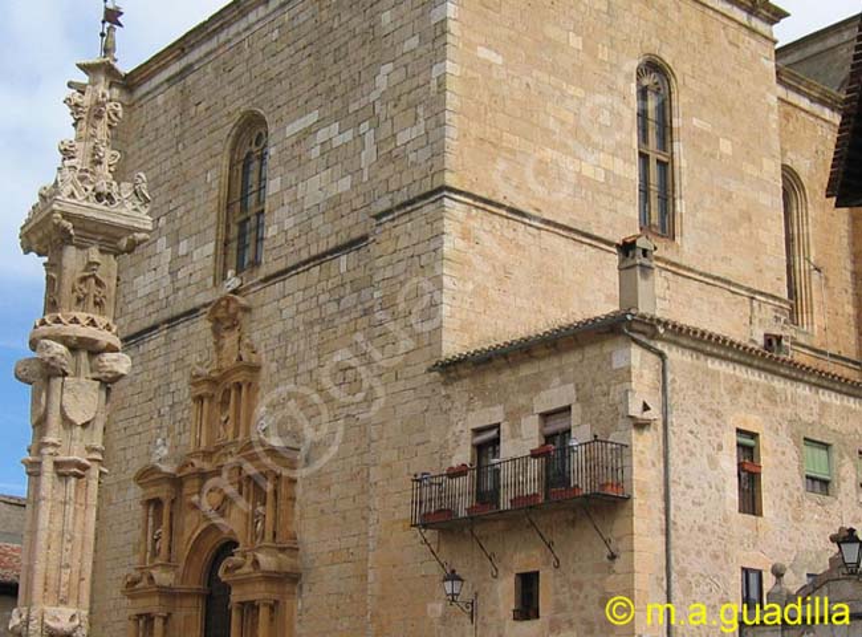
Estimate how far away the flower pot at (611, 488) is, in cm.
1725.0
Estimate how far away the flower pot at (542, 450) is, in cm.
1800.0
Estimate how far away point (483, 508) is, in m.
18.58
